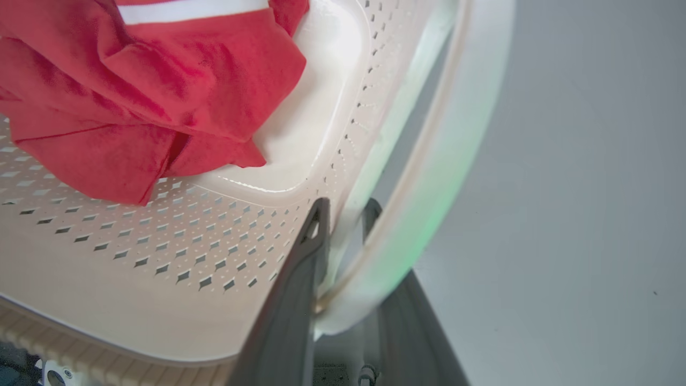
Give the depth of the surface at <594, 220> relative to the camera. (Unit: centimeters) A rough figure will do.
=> 30 cm
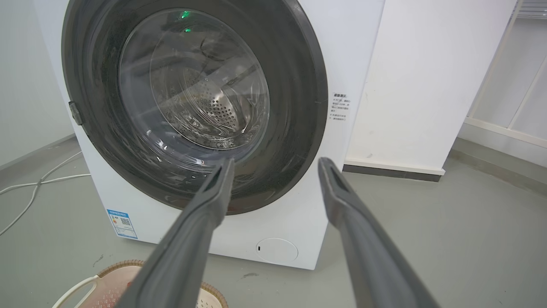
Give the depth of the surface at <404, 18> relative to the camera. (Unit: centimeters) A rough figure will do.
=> 77 cm
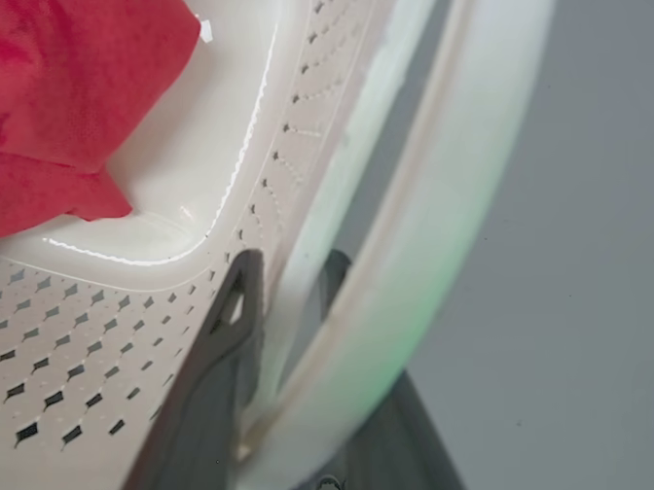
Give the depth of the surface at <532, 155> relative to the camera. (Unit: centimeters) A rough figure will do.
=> 41 cm
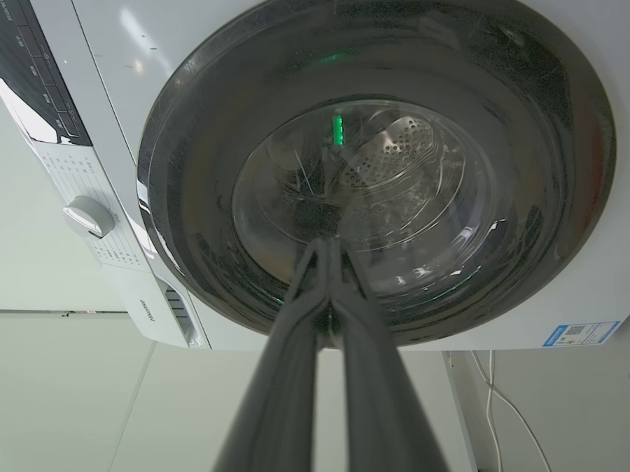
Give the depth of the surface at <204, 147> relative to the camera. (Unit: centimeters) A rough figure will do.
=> 32 cm
